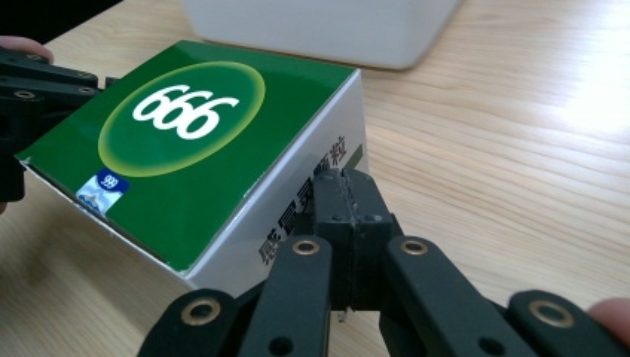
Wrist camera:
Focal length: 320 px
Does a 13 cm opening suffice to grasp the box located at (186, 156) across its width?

yep

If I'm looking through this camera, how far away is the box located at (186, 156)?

Depth: 8.2 cm.

